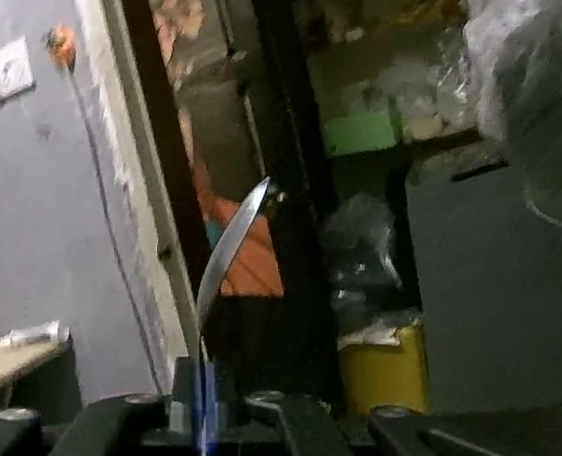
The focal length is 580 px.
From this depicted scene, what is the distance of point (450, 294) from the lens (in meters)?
1.168

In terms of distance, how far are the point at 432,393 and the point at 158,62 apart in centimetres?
89.8

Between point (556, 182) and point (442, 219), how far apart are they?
53.2cm

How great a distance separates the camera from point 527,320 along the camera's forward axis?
1.099 metres

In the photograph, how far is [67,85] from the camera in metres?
0.927

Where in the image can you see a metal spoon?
[231, 252]

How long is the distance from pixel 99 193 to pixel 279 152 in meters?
0.820

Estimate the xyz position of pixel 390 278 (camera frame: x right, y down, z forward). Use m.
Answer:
(0.340, 0.154, 1.779)

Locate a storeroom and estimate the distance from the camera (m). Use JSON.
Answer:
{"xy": [348, 78], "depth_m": 2.079}

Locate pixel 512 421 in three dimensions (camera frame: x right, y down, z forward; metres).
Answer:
(0.224, 0.181, 0.502)

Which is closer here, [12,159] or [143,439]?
[143,439]

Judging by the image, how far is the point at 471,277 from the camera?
113.2cm

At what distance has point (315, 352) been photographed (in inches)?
69.98

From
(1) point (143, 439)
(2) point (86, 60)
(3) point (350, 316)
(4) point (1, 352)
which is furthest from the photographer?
(3) point (350, 316)

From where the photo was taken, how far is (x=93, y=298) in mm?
1007

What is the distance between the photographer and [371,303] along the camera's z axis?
1.782 metres

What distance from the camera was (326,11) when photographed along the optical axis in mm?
2019

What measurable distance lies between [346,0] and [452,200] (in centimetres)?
116.6
